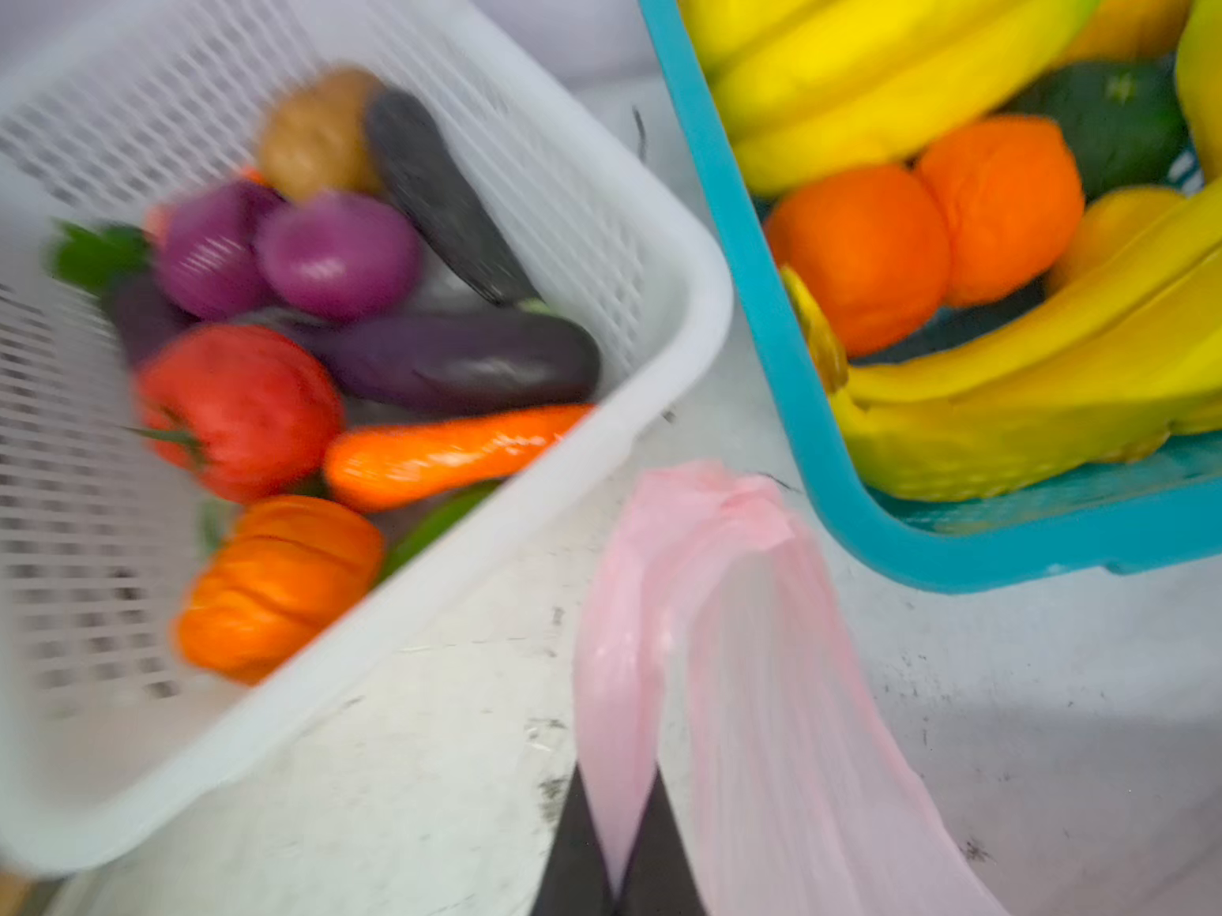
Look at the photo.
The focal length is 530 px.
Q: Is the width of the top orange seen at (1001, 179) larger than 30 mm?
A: yes
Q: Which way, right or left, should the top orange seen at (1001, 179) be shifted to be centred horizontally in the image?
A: left
